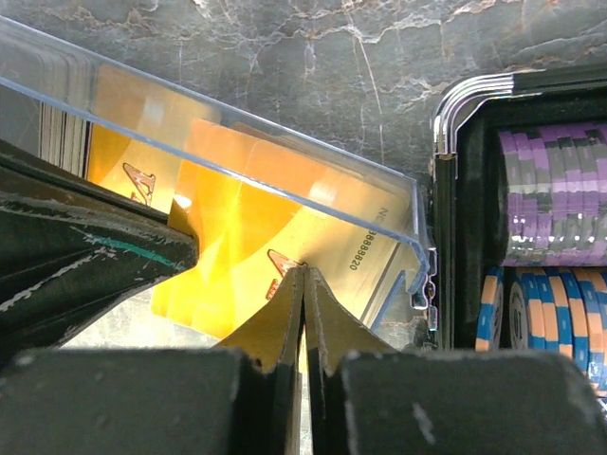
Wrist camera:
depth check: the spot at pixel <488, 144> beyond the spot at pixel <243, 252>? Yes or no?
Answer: No.
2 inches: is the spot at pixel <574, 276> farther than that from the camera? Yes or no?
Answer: Yes.
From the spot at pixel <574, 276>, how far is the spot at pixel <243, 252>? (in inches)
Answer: The real-world distance between the spot at pixel <574, 276> and the spot at pixel <243, 252> is approximately 4.2 inches.
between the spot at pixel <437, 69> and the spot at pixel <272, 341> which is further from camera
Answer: In terms of distance to the camera, between the spot at pixel <437, 69> and the spot at pixel <272, 341> the larger belongs to the spot at pixel <437, 69>.
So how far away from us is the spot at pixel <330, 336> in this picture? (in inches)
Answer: The spot at pixel <330, 336> sits 3.3 inches from the camera.
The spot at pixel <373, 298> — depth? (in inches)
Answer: From the look of it, the spot at pixel <373, 298> is 6.0 inches from the camera.
